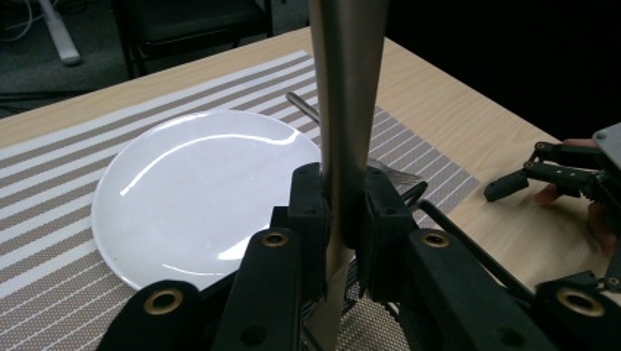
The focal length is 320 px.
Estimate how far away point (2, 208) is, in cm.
25.6
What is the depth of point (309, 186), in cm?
9.3
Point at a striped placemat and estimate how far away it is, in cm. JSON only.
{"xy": [63, 294], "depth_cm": 22.1}
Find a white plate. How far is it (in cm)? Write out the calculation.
Location: (195, 183)
Opposite edges: (123, 280), (252, 114)
Size in the image = sqrt((252 - 123)**2 + (280 - 114)**2) = 210 px
Physical size ~ 19.0 cm
Distance = focal length * physical size / size in the image = 320 * 19.0 / 210 = 29.0 cm
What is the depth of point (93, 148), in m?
0.304
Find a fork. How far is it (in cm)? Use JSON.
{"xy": [402, 179], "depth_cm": 32.7}
